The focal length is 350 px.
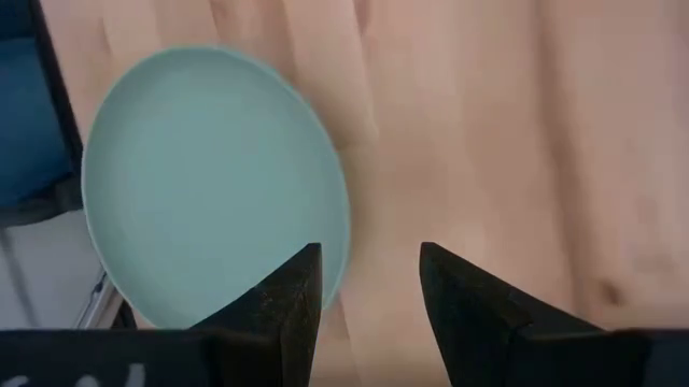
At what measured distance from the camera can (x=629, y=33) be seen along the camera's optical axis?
0.160 metres

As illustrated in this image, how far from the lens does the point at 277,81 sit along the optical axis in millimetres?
206

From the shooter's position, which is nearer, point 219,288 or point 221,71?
point 221,71

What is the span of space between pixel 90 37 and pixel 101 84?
0.111ft

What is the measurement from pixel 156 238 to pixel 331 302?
0.487ft

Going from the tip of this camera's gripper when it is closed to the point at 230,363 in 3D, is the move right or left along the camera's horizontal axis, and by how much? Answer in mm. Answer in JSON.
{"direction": "left", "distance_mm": 23}

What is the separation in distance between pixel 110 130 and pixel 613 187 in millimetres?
311

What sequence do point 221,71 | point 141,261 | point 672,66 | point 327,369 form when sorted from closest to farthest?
point 672,66
point 221,71
point 327,369
point 141,261

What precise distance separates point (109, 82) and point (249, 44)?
12.2cm

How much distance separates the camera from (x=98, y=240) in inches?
10.11

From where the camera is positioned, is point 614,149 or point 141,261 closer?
point 614,149

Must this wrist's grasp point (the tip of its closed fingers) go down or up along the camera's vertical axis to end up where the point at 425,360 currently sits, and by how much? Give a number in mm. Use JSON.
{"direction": "down", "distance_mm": 86}

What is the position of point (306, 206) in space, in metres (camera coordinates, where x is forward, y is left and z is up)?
(0.227, 0.023, -0.006)

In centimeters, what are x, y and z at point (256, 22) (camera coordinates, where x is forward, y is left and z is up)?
(21.3, 5.2, 10.8)

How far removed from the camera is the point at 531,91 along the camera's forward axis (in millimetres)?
176

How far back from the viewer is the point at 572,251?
18.4 centimetres

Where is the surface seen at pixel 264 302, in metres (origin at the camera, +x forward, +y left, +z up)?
(0.067, 0.015, -0.020)

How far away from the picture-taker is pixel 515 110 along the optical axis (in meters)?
0.180

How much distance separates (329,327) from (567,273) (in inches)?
5.84

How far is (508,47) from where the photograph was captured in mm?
176

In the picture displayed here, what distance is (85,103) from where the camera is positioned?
268 mm

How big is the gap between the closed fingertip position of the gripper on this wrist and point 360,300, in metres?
0.129

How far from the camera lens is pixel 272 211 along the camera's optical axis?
0.771 feet

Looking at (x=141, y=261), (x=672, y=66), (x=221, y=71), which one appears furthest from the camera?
(x=141, y=261)

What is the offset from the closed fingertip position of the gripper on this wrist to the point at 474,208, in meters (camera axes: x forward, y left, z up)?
(0.086, -0.064, 0.012)

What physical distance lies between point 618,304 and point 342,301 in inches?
6.07

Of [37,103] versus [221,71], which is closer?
[221,71]
